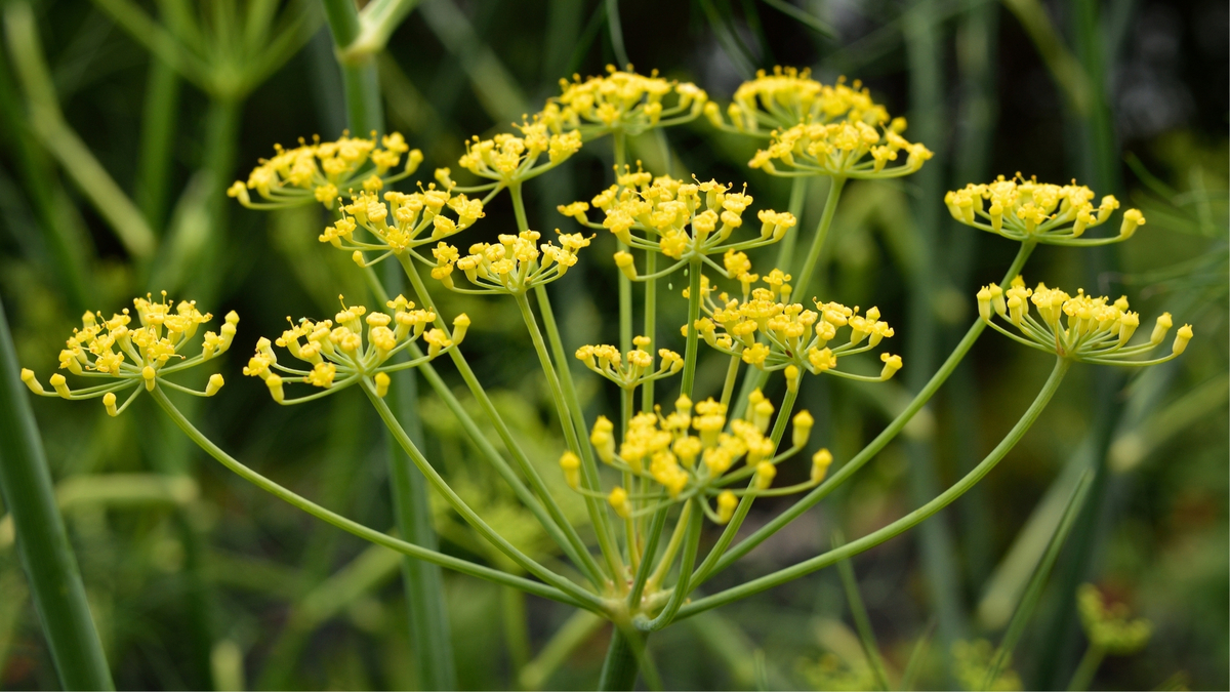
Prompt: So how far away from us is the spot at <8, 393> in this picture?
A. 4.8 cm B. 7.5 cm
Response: B

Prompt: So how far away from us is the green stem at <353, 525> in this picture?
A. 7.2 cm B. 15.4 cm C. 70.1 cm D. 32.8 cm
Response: A

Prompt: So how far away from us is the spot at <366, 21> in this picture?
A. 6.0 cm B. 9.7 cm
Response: B

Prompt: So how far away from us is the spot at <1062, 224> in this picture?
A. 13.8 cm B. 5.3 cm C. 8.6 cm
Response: C

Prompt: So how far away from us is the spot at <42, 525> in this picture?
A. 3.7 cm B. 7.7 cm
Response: B

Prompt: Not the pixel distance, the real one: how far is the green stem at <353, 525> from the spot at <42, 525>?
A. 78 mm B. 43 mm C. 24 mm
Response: C

